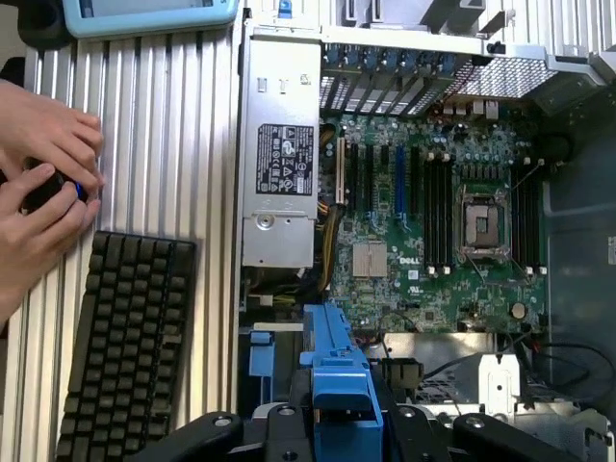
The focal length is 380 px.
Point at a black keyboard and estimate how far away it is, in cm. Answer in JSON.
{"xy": [125, 346], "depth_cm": 44.4}
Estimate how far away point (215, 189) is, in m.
0.504
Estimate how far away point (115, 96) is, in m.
0.502
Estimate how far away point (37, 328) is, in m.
0.473
